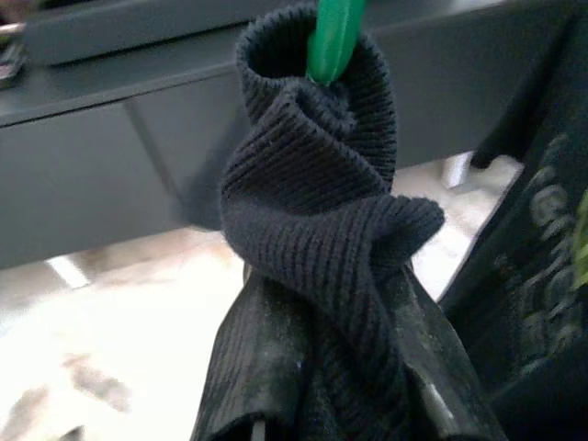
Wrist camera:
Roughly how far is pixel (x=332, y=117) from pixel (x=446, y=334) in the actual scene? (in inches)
My estimate is 1.8in.

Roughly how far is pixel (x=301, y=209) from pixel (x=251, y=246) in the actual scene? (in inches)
My estimate is 0.5in.

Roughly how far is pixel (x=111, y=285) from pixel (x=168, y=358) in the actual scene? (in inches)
My estimate is 11.9in.

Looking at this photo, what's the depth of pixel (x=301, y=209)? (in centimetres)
Estimated at 7.4cm.

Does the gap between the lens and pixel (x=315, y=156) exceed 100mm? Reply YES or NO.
NO.

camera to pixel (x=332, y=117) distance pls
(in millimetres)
It's about 73mm away.

